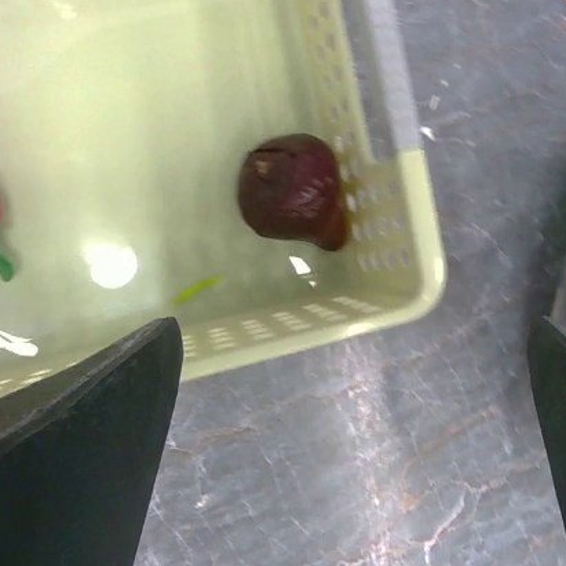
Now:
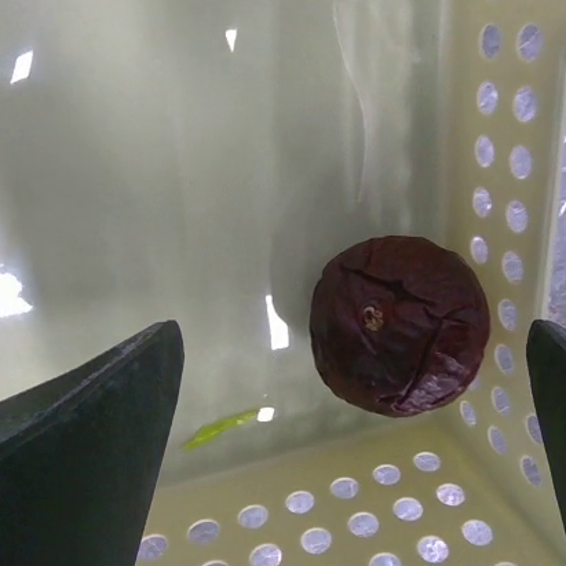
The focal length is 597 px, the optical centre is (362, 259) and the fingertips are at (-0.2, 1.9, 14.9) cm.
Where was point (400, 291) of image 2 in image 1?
[274, 150]
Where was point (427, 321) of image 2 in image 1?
[291, 160]
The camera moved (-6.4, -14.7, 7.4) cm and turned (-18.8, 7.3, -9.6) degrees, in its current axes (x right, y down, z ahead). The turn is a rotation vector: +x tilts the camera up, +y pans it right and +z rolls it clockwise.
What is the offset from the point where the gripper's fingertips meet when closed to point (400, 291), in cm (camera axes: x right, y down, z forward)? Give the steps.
Match in image 1: (274, 150)
Lens distortion: small
Corrected for the turn = (274, 150) rotated by (18.8, -7.3, 9.6) degrees = (218, -103)
Shift in y = -103 - 291 = -394 px
Pixels from centre = -103 - 259 = -362 px
Depth = (focal length * move down - pixels from centre * move ahead) / shift = (597 * (-14.7) - (-362) * 7.4) / (-394) = (-8775.9 - (-2678.8)) / (-394) = -6097.1 / (-394) = 15.5 cm
Right of the camera = (x - centre x) * depth / focal length = (400 - 362) * 15.5 / 597 = 1.0 cm
Down from the camera = (y - centre y) * depth / focal length = (291 - 259) * 15.5 / 597 = 0.8 cm
From the fingertips = (right, down, depth) - fingertips = (1.0, 0.8, 15.5) - (-0.2, 1.9, 14.9) = (1.2, -1.1, 0.6) cm
Would the fingertips close on that exact spot? maybe
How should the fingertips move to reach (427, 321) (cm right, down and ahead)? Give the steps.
Match in image 1: (291, 160)
Lens distortion: small
Corrected for the turn = (291, 160) rotated by (18.8, -7.3, 9.6) degrees = (236, -86)
Shift in y = -86 - 321 = -407 px
Pixels from centre = -86 - 259 = -345 px
Depth = (focal length * move down - pixels from centre * move ahead) / shift = (597 * (-14.7) - (-345) * 7.4) / (-407) = (-8775.9 - (-2553)) / (-407) = -6222.9 / (-407) = 15.3 cm
Right of the camera = (x - centre x) * depth / focal length = (427 - 362) * 15.3 / 597 = 1.7 cm
Down from the camera = (y - centre y) * depth / focal length = (321 - 259) * 15.3 / 597 = 1.6 cm
From the fingertips = (right, down, depth) - fingertips = (1.7, 1.6, 15.3) - (-0.2, 1.9, 14.9) = (1.9, -0.3, 0.4) cm
Would the fingertips close on that exact spot? yes
